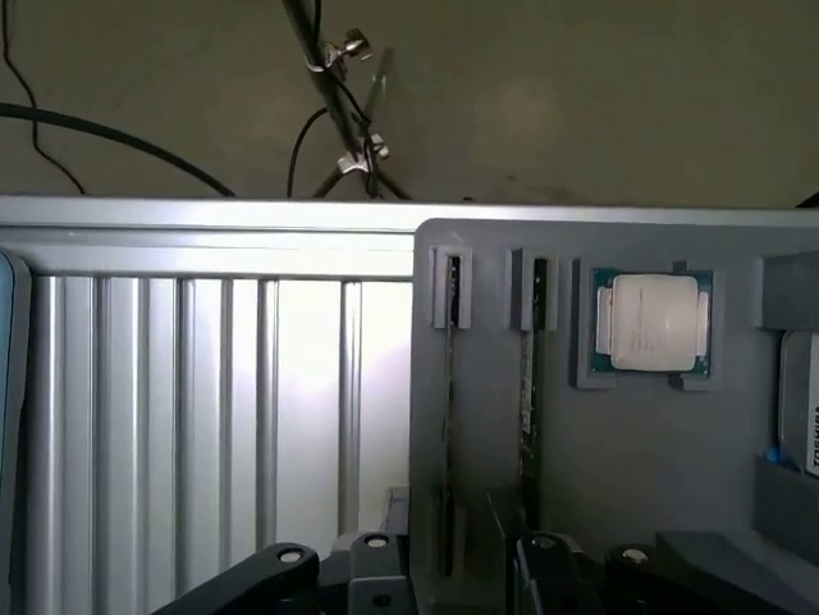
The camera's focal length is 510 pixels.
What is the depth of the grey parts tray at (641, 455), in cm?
23.8
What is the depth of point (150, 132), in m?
1.087
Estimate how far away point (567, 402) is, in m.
0.232
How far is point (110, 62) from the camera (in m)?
1.087
